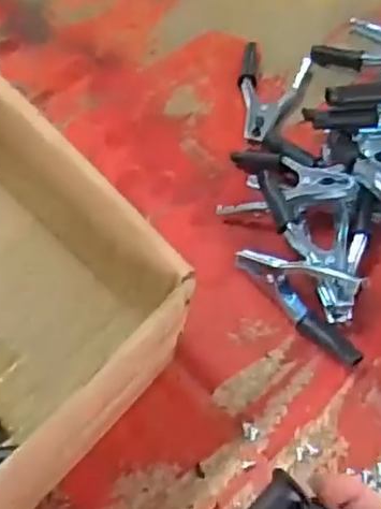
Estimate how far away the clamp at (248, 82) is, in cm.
77.2
